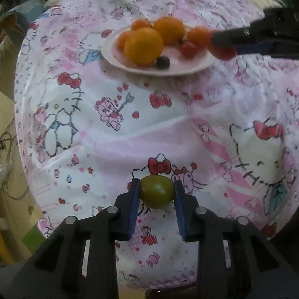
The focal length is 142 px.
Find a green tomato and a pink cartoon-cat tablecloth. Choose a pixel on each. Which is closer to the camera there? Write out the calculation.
Green tomato: pixel (157, 191), depth ≈ 11.2 cm
Pink cartoon-cat tablecloth: pixel (155, 129), depth ≈ 16.3 cm
Depths: 11.2 < 16.3
Closer: green tomato
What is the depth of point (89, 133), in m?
0.149
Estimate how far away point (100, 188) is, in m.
0.133
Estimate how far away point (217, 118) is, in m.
0.174
